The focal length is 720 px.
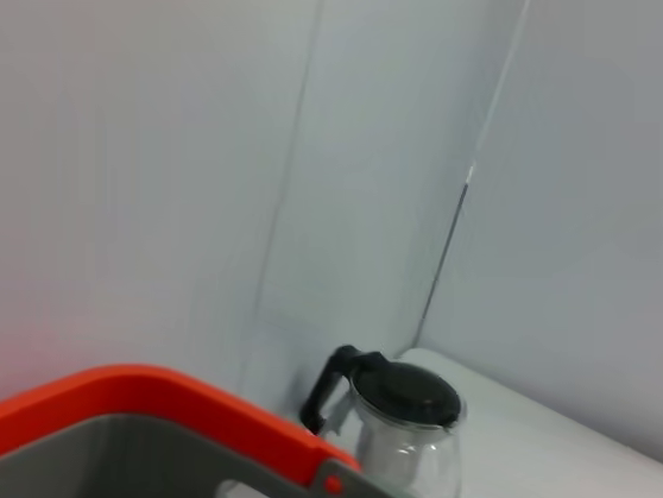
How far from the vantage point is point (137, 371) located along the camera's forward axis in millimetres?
360

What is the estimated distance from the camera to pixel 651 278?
2.449 ft

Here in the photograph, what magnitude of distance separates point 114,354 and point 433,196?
41.9cm

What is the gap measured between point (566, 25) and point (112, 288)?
1.779ft

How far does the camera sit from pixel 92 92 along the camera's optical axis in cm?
30.7

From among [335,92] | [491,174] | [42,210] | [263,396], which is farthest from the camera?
[491,174]

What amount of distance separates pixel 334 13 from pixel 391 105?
127 mm

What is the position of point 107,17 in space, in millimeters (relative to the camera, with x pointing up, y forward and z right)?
(95, 299, -92)

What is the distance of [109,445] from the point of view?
1.188 ft

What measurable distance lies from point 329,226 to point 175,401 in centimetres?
21.9

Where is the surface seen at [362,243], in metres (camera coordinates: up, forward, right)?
(0.005, 0.613, 0.027)

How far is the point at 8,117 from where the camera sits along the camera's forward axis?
0.919ft

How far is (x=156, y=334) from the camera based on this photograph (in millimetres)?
406

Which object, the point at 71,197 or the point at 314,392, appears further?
the point at 314,392

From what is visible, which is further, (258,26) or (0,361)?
(258,26)

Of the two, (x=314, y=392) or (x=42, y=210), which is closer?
(x=42, y=210)

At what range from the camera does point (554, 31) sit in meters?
0.72

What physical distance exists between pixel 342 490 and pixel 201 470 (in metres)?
0.08

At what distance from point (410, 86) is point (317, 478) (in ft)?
1.12

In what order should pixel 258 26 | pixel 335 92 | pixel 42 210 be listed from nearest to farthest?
pixel 42 210, pixel 258 26, pixel 335 92

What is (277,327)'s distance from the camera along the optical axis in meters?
0.53

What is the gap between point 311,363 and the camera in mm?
620

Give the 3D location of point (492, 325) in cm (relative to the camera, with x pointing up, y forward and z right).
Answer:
(-8.7, 83.2, 18.4)
